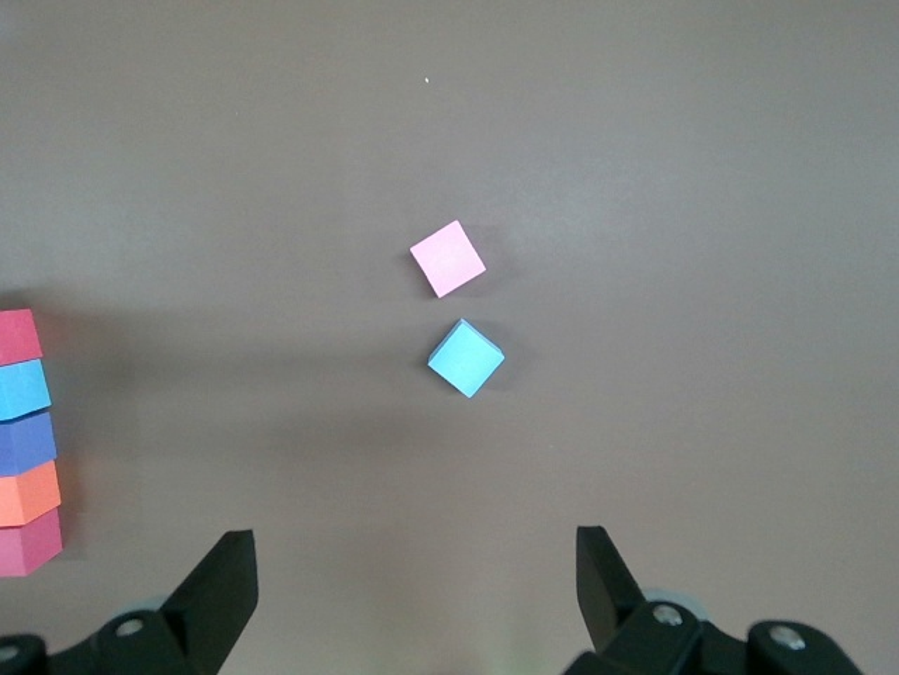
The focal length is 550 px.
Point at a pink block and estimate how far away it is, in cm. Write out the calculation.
Position in the image: (447, 259)
Edge pixels: (432, 233), (462, 283)
Span in pixels = sqrt((462 - 432)^2 + (283 - 233)^2) = 58 px
Physical span: about 6.1 cm
Depth = focal length * physical span / span in pixels = 550 * 6.1 / 58 = 57.8 cm
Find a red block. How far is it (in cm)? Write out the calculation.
Position in the image: (20, 345)
Edge pixels: (21, 310), (21, 362)
Span in pixels = 362 - 310 = 52 px
Physical span: about 6.1 cm
Depth = focal length * physical span / span in pixels = 550 * 6.1 / 52 = 64.5 cm
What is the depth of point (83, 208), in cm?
63.5
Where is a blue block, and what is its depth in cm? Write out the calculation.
Position in the image: (467, 357)
Edge pixels: (444, 340), (488, 377)
Span in pixels = sqrt((488 - 444)^2 + (377 - 340)^2) = 57 px
Physical span: about 6.3 cm
Depth = focal length * physical span / span in pixels = 550 * 6.3 / 57 = 60.8 cm
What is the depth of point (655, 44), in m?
0.598
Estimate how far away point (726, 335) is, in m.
0.640
